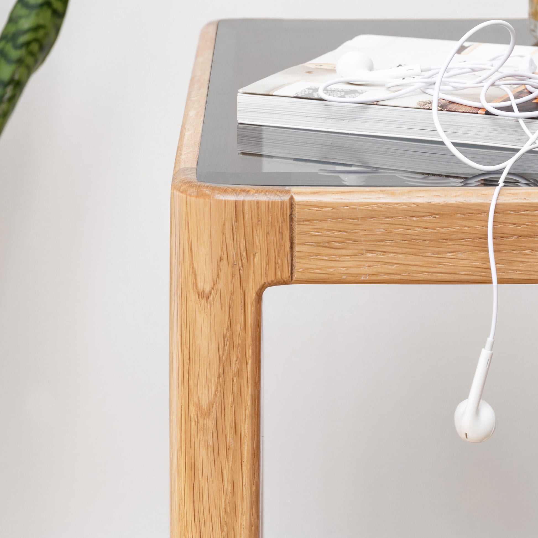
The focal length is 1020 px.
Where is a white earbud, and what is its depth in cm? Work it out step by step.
Pixel: (475, 407)
Opposite edges: (471, 441), (488, 338)
Apparent span = sqrt((488 - 471)^2 + (441 - 338)^2) = 104 px
Real span: about 3.8 cm
Distance from the camera = focal length * real span / apparent span = 1020 * 3.8 / 104 = 37.3 cm
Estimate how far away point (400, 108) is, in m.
0.407
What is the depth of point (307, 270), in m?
0.363
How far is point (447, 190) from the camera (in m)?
0.359
